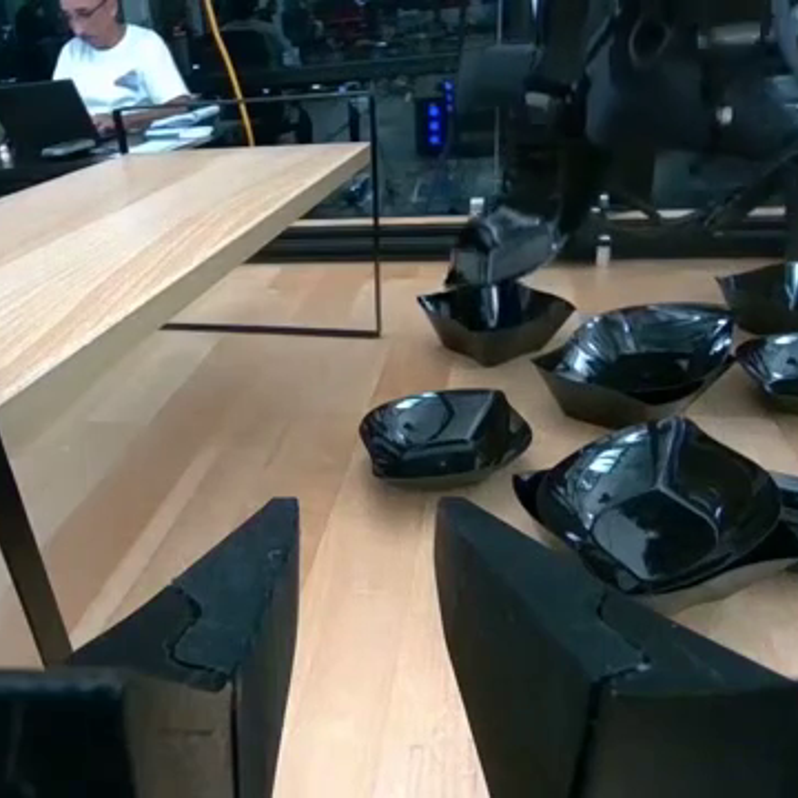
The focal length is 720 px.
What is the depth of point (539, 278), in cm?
65.7
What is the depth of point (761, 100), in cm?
37.8
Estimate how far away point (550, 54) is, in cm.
40.4
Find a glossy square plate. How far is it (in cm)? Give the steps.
Pixel: (646, 355)
Edges: (545, 383), (730, 346)
Apparent size = √((730 − 545)² + (383 − 346)²) = 189 px
Real size ≈ 10.2 cm
Distance from the camera = focal length × real size / apparent size = 720 × 10.2 / 189 = 38.9 cm
